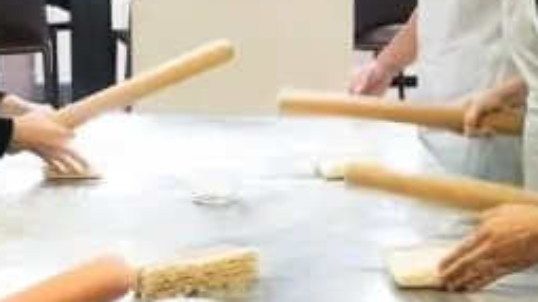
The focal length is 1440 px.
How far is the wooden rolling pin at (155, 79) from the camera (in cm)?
277.3
